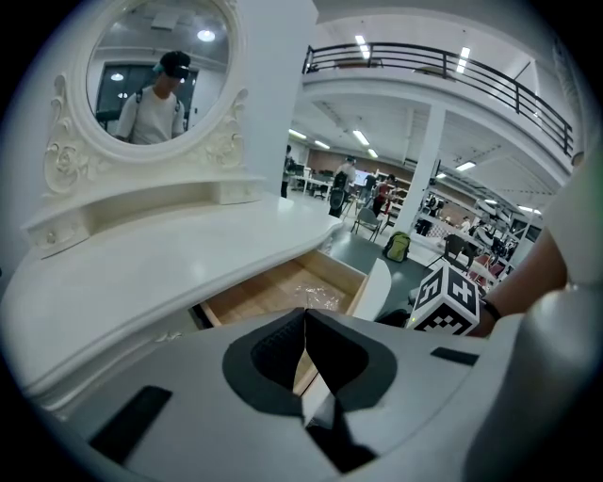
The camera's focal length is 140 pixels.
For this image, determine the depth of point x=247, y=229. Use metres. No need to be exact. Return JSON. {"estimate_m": 0.3}
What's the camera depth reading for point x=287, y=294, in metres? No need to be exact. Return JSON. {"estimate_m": 0.3}
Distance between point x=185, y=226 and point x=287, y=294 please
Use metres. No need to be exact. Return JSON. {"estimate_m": 0.3}
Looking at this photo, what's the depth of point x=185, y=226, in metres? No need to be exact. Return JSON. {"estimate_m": 0.3}
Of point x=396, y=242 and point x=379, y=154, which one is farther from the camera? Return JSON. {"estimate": "point x=379, y=154"}
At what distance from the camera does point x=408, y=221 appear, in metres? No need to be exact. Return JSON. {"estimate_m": 1.9}
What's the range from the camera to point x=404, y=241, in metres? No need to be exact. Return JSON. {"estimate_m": 1.8}
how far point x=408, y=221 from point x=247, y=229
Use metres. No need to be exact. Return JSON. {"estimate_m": 2.4}
